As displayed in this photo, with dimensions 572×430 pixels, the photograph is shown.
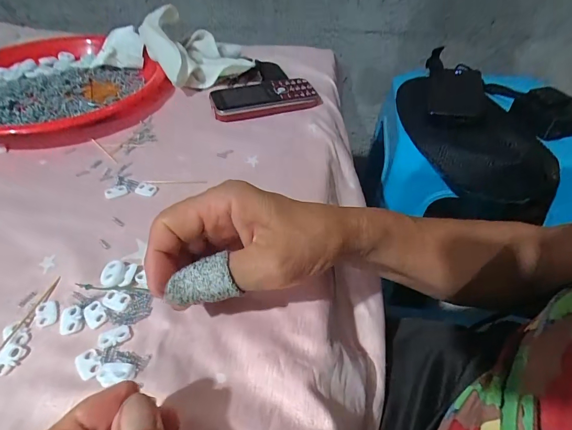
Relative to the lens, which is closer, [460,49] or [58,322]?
[58,322]

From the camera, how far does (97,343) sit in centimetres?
22.1

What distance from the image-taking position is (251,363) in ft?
0.701

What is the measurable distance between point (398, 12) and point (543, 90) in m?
0.333

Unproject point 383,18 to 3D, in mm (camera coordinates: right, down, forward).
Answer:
(194, -392, 712)

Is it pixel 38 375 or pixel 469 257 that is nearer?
pixel 38 375

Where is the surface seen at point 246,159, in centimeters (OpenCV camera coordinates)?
(-3.9, -5.4, 35.0)

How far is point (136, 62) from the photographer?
1.543ft

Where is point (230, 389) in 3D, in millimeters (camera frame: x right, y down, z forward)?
(-32, 100, 203)

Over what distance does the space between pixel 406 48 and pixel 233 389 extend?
0.829 m

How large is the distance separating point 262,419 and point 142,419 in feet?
0.226

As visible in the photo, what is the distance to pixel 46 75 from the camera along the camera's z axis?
1.473 feet

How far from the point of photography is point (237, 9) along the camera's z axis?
0.744m

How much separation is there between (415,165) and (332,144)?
0.179m

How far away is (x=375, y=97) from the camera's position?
90.4cm

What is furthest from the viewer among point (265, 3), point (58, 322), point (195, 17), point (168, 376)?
point (195, 17)

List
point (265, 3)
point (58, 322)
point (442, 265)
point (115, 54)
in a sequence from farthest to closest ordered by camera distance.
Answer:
point (265, 3) → point (115, 54) → point (442, 265) → point (58, 322)

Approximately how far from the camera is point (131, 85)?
447 mm

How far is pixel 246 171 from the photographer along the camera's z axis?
0.341 metres

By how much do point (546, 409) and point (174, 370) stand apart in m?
0.191

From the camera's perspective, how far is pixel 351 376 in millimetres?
232

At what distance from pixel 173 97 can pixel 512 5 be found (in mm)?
659
